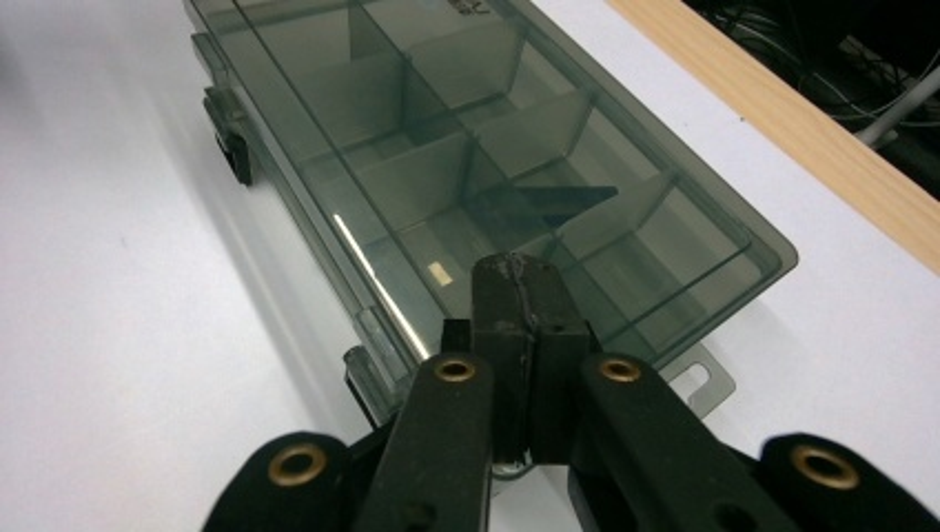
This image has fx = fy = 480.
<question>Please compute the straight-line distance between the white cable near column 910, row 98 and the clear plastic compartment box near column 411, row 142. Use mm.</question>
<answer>About 1530 millimetres.</answer>
